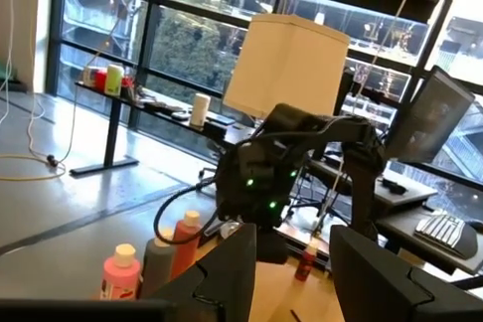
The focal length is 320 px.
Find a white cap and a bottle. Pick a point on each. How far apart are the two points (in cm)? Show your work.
White cap: at (125, 251), depth: about 45.5 cm
Bottle: at (121, 276), depth: about 44.9 cm
Difference across the image: about 3.4 cm
Depth difference = 45.5 - 44.9 = 0.6 cm
Total distance = sqrt(difference across the image^2 + depth difference^2) = sqrt(3.4^2 + 0.6^2) = 3.5 cm
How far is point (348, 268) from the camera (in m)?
0.088
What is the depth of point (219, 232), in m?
0.888
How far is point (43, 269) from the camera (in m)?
1.689
